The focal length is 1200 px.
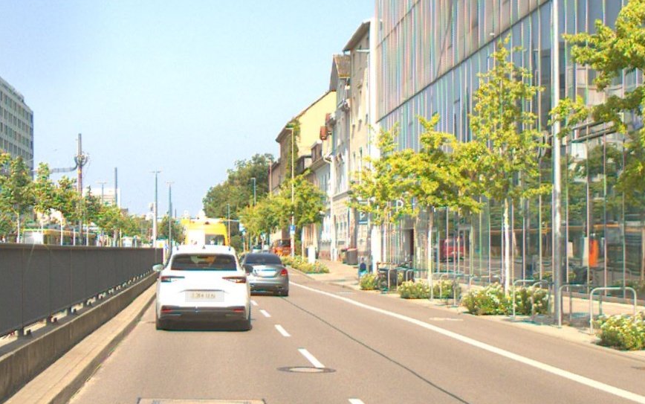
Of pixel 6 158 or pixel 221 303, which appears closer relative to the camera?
pixel 221 303

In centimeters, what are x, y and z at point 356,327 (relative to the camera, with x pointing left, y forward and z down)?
(-65, 2368, 236)

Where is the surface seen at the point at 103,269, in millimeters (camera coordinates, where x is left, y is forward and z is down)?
(4424, 24000, 1303)

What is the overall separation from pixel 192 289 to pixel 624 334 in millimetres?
7593

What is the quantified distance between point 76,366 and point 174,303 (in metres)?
8.14

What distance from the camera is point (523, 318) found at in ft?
88.0

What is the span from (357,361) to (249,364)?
154 cm

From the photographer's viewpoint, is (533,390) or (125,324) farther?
(125,324)

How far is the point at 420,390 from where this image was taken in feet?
43.1

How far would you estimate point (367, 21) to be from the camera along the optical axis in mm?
78576

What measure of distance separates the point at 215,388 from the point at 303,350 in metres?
5.15

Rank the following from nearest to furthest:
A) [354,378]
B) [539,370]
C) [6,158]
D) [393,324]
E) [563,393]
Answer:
[563,393], [354,378], [539,370], [393,324], [6,158]

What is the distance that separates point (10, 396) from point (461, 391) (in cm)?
504

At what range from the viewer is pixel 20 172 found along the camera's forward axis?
5918 cm

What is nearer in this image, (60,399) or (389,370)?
(60,399)

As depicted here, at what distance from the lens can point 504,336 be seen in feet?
71.7

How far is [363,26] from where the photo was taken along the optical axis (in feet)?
261

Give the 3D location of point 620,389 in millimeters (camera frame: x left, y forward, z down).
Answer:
(-3377, 13900, 2038)

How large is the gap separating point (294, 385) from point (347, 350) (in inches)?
200

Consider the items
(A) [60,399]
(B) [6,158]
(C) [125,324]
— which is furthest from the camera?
(B) [6,158]

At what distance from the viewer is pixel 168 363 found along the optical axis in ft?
51.0

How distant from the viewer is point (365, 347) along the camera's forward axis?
19.1 m

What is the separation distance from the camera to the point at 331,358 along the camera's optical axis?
1680cm
